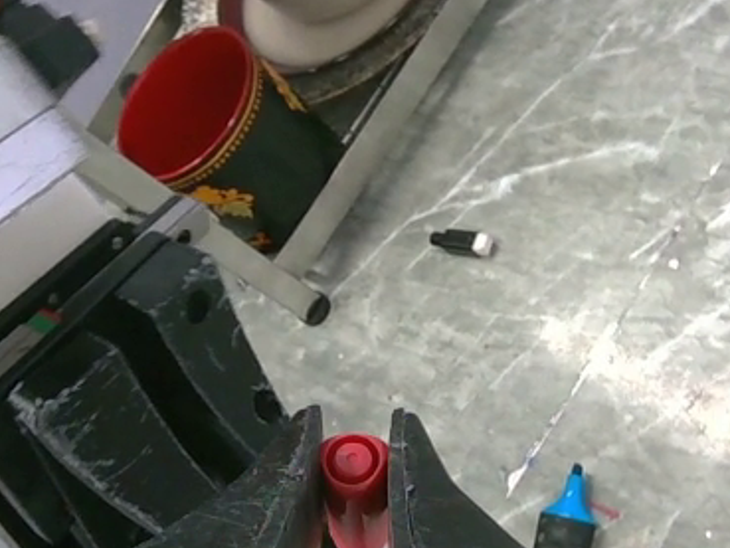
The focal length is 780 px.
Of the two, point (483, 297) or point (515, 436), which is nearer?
point (515, 436)

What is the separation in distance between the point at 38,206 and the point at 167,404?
5.1 centimetres

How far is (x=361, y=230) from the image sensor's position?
1.756 feet

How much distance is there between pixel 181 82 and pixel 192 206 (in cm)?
33.6

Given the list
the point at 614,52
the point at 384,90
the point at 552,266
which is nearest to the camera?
the point at 552,266

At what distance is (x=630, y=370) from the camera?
1.266ft

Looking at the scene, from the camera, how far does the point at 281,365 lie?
1.716ft

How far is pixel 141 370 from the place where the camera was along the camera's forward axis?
17.2 cm

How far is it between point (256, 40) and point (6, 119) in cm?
51.1

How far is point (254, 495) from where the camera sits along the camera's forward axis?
0.326ft

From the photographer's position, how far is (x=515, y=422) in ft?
1.342

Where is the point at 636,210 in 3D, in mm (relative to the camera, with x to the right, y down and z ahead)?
(147, -34, 422)

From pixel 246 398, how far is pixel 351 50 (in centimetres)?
40.7

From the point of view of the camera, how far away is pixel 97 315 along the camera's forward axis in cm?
16.2

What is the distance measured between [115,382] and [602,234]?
1.082 ft

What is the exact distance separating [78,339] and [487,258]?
336 mm

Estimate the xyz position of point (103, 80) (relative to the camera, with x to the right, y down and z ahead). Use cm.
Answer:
(-24.2, -17.8, 74.0)

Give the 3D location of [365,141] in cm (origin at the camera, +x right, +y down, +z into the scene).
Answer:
(0.0, -8.5, 51.5)

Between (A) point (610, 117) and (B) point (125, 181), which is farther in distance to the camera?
(A) point (610, 117)

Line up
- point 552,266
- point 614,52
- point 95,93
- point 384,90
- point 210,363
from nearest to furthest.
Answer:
point 210,363, point 552,266, point 614,52, point 384,90, point 95,93

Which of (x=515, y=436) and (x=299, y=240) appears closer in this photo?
(x=515, y=436)

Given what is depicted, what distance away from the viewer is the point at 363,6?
0.543 m

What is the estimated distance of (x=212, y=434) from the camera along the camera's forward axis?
0.589 ft
